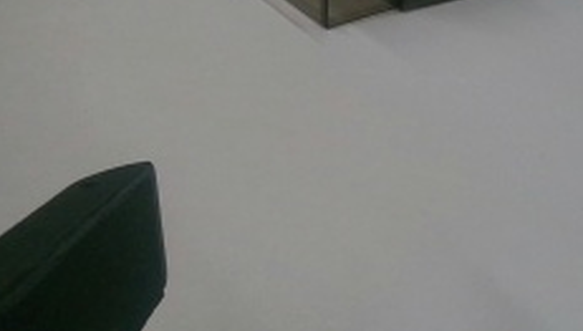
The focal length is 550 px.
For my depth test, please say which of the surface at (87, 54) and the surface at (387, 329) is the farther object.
The surface at (87, 54).

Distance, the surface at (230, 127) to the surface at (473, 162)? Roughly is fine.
5 inches.

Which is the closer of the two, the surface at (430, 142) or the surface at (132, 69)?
The surface at (430, 142).

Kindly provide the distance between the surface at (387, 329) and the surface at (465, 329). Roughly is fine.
1 inch.

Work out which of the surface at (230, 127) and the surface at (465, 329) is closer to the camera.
The surface at (465, 329).

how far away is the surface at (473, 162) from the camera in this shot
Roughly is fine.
10 inches.

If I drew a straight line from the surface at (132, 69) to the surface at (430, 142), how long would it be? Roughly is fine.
6 inches.

